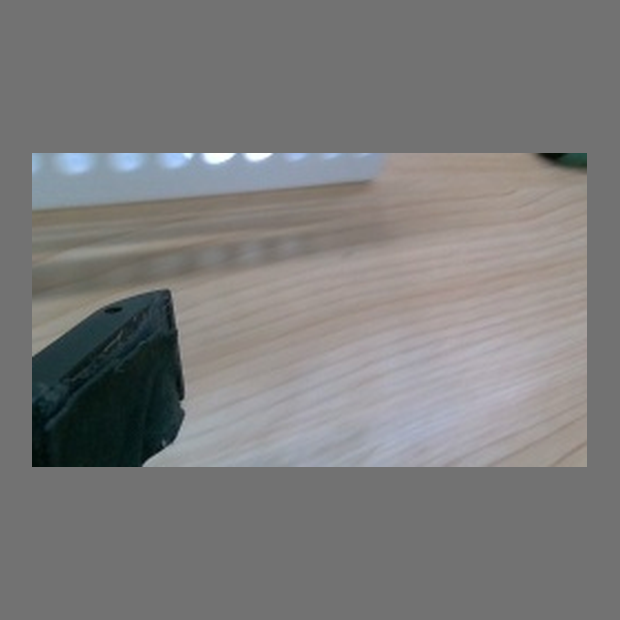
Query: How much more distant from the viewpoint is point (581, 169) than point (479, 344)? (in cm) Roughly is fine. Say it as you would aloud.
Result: ten centimetres
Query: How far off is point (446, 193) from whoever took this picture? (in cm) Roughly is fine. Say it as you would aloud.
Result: twenty-two centimetres
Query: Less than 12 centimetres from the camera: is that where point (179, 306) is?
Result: no
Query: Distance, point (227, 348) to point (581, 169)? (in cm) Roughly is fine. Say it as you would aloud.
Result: twenty-four centimetres
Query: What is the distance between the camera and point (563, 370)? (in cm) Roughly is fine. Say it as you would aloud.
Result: seventeen centimetres
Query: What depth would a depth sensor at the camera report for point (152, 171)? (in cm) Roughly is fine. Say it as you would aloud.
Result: seventeen centimetres
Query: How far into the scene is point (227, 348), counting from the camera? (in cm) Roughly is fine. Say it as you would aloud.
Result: fifteen centimetres
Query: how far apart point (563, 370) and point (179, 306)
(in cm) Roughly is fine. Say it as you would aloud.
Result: fourteen centimetres
